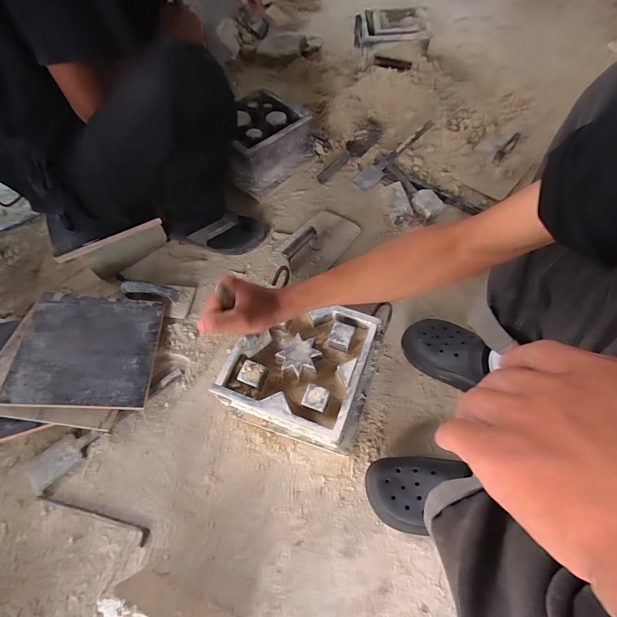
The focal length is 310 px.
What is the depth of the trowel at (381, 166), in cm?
89.7
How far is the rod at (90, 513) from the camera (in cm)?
55.9
